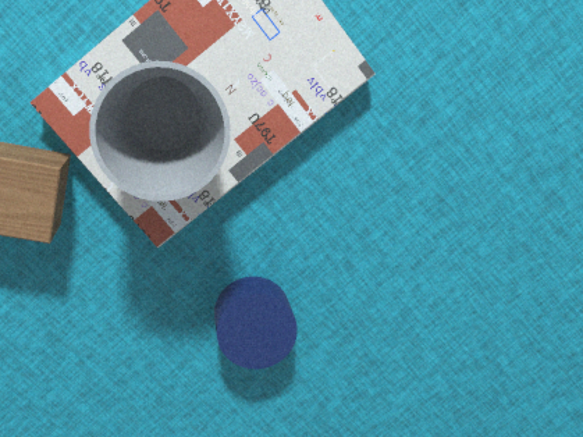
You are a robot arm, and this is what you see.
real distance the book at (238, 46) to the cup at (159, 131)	0.07 meters.
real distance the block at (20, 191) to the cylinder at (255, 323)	0.17 meters.
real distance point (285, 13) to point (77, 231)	0.19 meters.
